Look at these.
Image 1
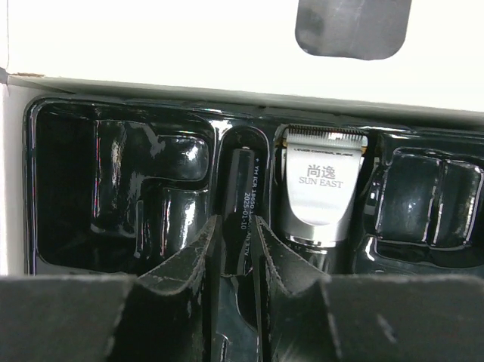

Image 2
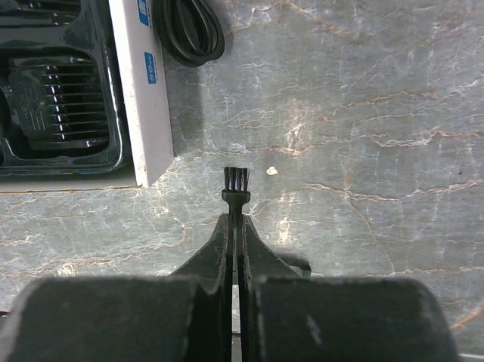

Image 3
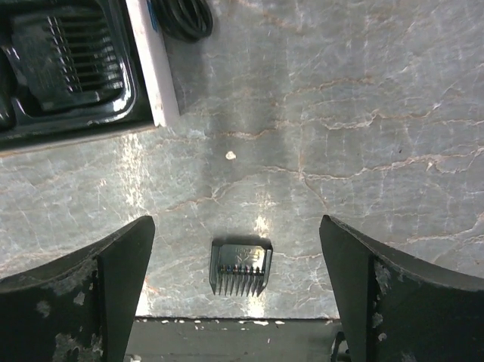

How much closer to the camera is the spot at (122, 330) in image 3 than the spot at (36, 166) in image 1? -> 2.1 in
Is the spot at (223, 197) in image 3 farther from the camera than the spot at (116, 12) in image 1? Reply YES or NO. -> YES
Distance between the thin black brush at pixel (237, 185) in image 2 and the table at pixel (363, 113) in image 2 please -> 4.0 in
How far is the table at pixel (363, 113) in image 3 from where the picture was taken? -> 8.5 in
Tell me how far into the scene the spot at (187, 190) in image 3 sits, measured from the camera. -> 8.9 in
